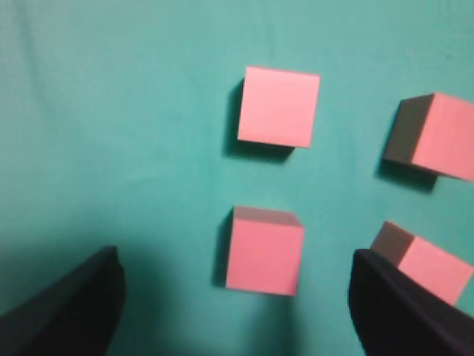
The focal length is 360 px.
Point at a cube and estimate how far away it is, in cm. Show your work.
Position in the image: (265, 250)
Edge pixels: (230, 246), (299, 255)
Size in pixels = √((299 - 230)² + (255 - 246)²) = 70 px
Real size ≈ 3.0 cm
Depth = focal length × real size / size in pixels = 360 × 3.0 / 70 = 15.4 cm
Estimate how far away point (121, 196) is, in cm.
18.1
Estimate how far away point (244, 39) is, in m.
0.17
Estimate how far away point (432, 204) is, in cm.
18.3
